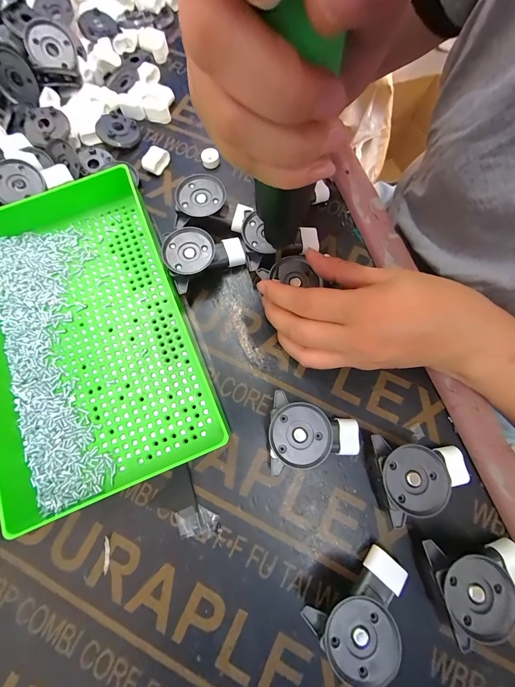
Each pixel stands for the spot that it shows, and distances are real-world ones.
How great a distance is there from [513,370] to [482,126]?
0.16 m

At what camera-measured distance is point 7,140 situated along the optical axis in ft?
0.86

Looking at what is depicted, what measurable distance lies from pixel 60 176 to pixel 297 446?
1.046ft

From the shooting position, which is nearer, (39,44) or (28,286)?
(28,286)

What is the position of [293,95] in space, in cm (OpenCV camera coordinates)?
(1.1, -7.8, 8.8)

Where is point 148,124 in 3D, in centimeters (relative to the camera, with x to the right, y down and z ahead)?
(-11.7, -23.5, 30.1)

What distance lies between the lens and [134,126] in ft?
0.96

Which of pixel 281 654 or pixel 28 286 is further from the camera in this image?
pixel 28 286

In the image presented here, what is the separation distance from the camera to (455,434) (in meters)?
0.21

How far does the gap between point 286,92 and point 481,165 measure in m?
0.18

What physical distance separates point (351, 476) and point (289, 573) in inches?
3.10

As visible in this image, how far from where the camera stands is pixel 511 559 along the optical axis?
0.586 feet

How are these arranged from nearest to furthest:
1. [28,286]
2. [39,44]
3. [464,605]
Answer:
[464,605] → [28,286] → [39,44]

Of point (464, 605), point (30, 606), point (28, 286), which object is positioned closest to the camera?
point (464, 605)

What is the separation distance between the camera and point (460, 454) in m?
0.20

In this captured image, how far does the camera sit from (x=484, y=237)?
21.6 cm

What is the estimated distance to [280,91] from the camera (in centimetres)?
8.7

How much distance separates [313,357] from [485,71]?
8.57 inches

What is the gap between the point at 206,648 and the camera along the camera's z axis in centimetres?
18.6

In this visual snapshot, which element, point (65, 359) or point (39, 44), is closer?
point (65, 359)

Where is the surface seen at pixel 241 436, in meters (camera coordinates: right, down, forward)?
(-0.013, 0.073, 0.219)

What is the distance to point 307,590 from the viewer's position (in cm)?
19.2

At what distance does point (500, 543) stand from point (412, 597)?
70mm
